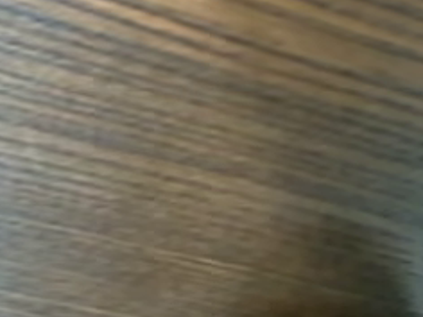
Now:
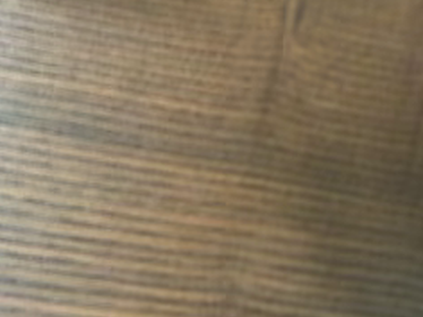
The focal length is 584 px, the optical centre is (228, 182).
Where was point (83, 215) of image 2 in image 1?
out of view
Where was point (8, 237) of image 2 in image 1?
out of view
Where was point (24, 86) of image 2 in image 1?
out of view
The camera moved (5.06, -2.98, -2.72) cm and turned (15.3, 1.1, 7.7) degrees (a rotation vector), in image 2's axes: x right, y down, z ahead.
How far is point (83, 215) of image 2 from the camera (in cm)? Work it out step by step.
Match in image 1: out of view, so can't triangulate
Depth ≈ 12.7 cm
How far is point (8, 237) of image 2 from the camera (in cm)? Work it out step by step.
Match in image 1: out of view, so can't triangulate
Depth ≈ 12.5 cm
